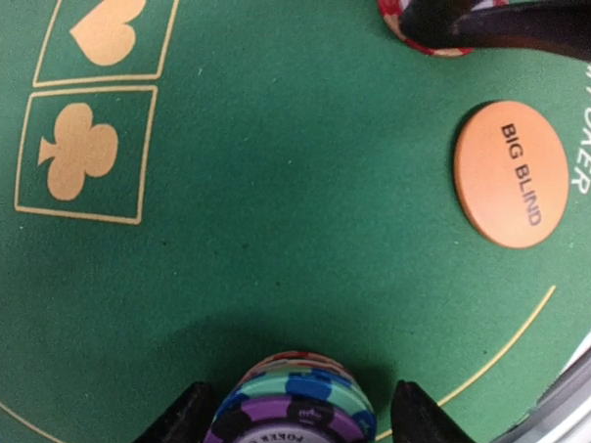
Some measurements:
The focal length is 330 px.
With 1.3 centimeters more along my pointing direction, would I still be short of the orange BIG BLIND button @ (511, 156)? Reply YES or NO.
YES.
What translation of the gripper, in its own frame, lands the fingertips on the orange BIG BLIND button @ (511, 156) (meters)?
right: 0.066, up: 0.069, forward: 0.030
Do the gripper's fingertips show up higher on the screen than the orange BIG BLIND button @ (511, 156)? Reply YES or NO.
NO.
